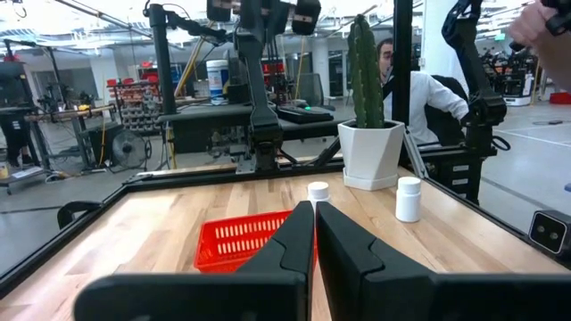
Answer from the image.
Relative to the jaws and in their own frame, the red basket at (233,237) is 3.6 inches to the left, 7.4 inches down and 10.2 inches forward.
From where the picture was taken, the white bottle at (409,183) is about 18.9 inches away.
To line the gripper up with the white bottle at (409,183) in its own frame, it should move 7.4 inches to the right and 5.5 inches down.
